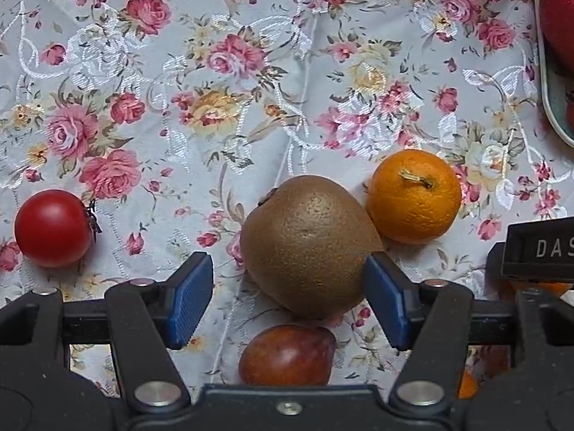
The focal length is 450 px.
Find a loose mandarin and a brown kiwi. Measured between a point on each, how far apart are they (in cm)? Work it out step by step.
Loose mandarin: pixel (413, 196), depth ≈ 17.9 cm
Brown kiwi: pixel (307, 242), depth ≈ 14.4 cm
Difference across the image ≈ 4.6 cm
Depth difference = 17.9 - 14.4 = 3.5 cm
Total distance = √(difference across the image² + depth difference²) = √(4.6² + 3.5²) = 5.8 cm
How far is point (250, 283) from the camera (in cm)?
19.0
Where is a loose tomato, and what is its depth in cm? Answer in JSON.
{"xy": [54, 226], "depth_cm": 16.1}
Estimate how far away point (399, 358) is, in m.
0.189
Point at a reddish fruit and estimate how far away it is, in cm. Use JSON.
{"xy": [287, 354], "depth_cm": 16.1}
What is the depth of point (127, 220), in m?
0.191
